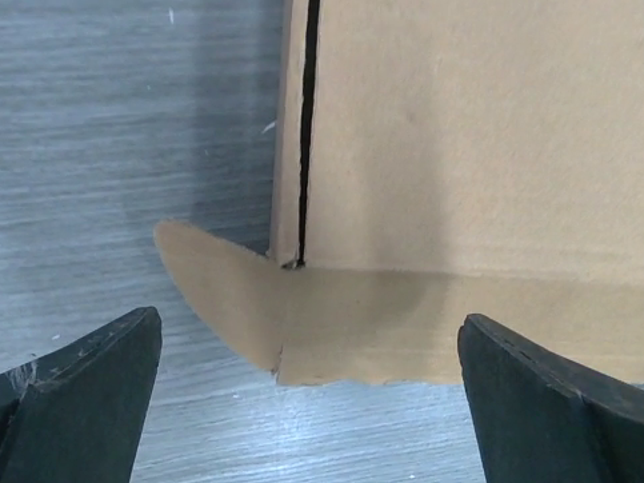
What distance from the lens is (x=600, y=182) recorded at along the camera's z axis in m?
0.17

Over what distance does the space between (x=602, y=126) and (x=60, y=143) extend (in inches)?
7.52

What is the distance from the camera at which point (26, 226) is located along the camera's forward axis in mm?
197

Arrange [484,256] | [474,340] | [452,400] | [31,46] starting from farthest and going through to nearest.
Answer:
[452,400] > [31,46] > [484,256] > [474,340]

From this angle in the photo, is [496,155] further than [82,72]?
No

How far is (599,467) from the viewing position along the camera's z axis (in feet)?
0.25

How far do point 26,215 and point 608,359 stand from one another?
22.4 centimetres

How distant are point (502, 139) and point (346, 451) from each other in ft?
0.48

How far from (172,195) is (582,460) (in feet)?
0.55

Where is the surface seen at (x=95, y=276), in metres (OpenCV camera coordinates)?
(-0.089, 0.014, 0.203)

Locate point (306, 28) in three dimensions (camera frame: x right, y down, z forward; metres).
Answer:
(-0.005, -0.059, 0.147)

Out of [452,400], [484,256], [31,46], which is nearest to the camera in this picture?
[484,256]

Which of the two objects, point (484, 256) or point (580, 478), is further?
point (484, 256)

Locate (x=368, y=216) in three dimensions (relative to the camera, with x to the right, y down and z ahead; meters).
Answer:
(0.013, -0.007, 0.152)

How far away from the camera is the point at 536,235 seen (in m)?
0.16

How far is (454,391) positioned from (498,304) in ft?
0.26

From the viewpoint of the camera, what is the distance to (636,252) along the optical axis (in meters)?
0.17

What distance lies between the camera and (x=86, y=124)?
19.9cm

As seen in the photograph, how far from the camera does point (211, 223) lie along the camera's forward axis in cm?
21.0

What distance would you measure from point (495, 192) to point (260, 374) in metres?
0.12

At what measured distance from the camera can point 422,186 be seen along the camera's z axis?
155mm

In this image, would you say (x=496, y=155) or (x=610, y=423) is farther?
(x=496, y=155)

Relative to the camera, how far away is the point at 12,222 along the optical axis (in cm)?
19.6
